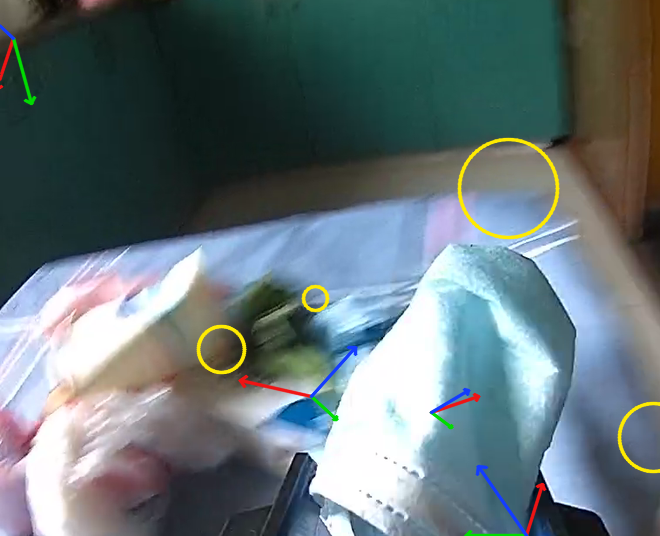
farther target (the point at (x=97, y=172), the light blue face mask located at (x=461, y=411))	The point at (x=97, y=172).
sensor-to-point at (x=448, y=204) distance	384 mm.
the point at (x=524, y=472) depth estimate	89 mm.
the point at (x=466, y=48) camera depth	1531 mm.
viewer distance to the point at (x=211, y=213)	1796 mm.
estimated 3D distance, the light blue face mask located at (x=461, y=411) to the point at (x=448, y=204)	307 mm.
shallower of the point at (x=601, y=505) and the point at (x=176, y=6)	The point at (x=601, y=505).
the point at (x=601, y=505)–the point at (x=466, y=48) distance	1597 mm.
